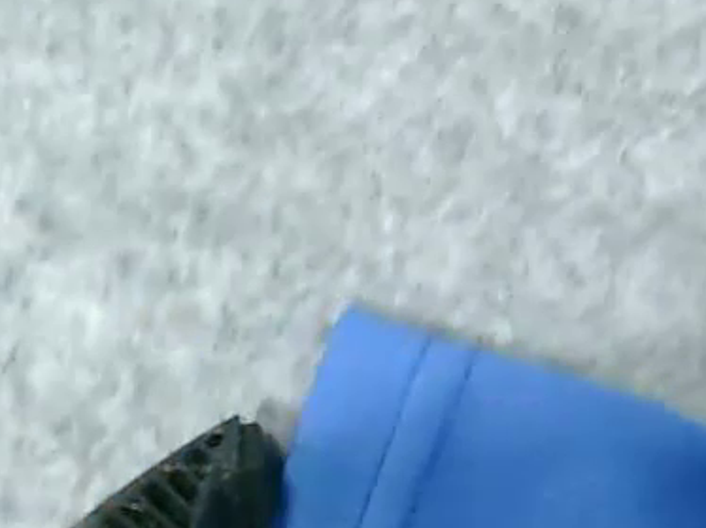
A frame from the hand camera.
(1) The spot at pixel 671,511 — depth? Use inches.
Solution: 4.3
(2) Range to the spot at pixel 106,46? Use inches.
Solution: 5.1
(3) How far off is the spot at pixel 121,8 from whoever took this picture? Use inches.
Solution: 5.1
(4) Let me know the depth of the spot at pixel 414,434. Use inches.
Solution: 4.5
